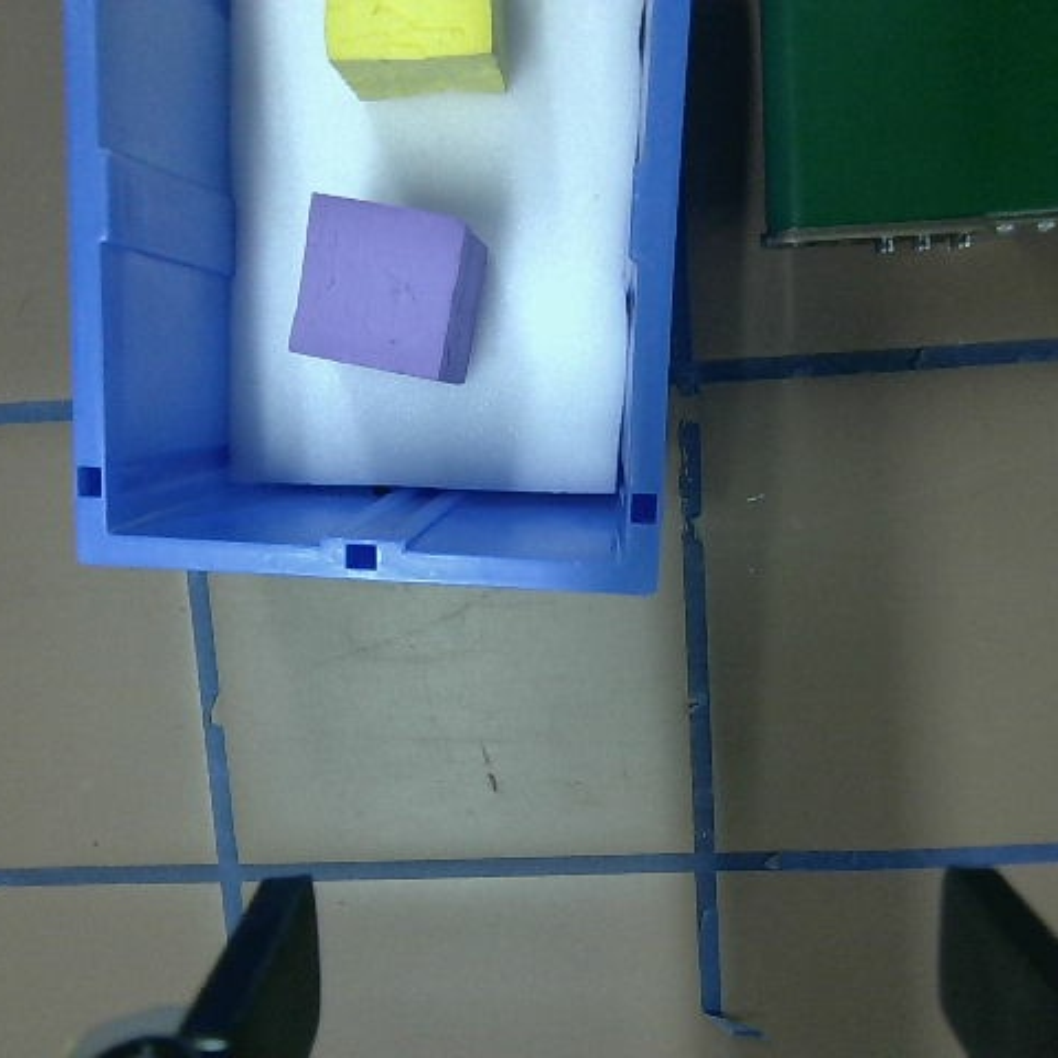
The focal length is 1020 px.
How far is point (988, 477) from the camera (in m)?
0.461
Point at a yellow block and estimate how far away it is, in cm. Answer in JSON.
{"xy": [413, 45], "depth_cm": 36.8}
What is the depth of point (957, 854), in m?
0.489
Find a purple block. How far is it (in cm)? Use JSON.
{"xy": [389, 285], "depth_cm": 37.8}
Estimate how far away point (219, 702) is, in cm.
51.0
